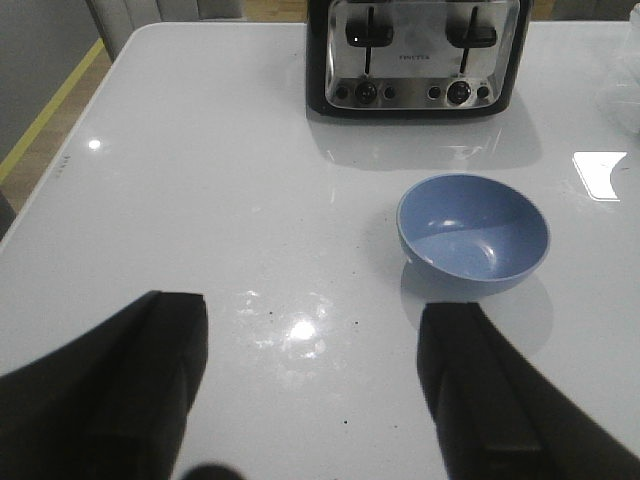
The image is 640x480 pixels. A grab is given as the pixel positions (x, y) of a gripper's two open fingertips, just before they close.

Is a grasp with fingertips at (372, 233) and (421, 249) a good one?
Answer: Yes

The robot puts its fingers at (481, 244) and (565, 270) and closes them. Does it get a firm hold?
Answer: Yes

